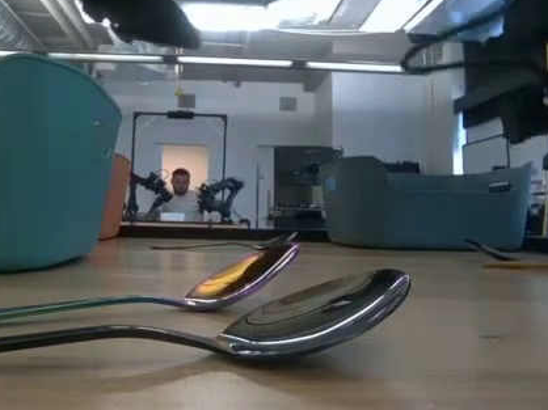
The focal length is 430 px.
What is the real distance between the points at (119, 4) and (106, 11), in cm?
1.2
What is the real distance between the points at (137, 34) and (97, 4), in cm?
6.7
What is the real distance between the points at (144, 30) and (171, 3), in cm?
5.3
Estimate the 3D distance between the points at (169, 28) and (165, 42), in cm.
3.9
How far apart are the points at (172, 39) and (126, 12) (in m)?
0.06
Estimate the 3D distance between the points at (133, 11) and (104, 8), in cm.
2.2
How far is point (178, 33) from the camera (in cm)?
34.6
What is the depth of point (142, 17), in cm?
33.8
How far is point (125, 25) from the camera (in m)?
0.39
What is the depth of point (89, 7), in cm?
37.2
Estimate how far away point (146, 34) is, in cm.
38.4
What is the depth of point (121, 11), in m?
0.33
